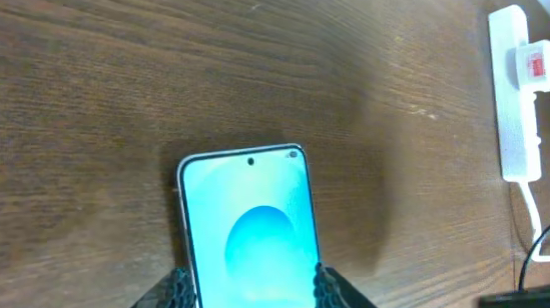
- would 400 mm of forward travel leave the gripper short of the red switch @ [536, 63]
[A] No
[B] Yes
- [A] No
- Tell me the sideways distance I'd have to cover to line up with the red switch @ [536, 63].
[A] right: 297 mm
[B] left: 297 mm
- [A] right: 297 mm
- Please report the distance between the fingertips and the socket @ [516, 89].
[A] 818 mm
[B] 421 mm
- [B] 421 mm
